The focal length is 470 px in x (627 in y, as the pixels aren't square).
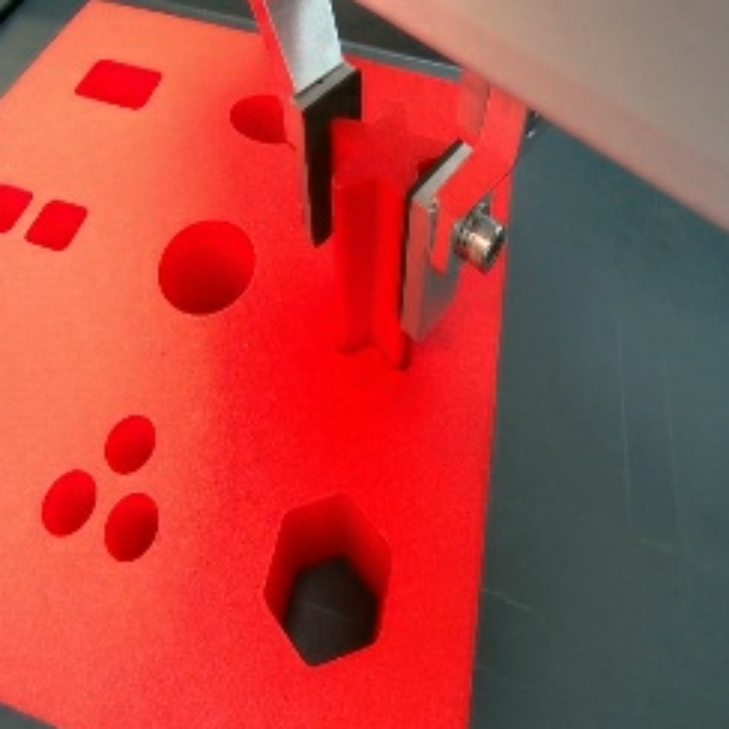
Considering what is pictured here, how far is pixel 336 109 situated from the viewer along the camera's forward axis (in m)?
0.131

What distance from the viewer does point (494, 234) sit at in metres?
0.107

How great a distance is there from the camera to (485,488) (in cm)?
14.2

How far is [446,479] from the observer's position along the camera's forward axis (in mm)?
142

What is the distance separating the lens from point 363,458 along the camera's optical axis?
0.469 ft

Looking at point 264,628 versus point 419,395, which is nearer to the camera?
point 264,628

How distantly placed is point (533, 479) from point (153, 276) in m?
0.163

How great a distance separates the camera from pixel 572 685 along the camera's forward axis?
0.548 ft

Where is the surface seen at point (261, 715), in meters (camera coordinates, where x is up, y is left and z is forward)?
(-0.065, 0.025, 0.114)

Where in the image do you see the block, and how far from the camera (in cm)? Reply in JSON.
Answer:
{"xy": [246, 425], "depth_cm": 14.5}

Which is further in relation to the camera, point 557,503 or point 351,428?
point 557,503

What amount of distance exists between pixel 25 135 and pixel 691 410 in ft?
1.016

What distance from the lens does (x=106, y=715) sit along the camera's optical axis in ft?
0.366

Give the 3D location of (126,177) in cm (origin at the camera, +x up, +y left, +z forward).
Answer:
(5.8, 9.7, 18.6)

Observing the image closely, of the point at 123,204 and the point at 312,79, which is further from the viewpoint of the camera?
the point at 123,204

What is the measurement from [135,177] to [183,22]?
0.087 m

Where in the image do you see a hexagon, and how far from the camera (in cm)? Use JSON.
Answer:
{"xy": [330, 584], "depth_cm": 16.9}

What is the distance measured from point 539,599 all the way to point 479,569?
0.062m

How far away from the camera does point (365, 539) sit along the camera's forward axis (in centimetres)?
14.4

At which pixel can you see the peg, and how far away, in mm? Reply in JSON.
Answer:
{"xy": [368, 276], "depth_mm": 142}
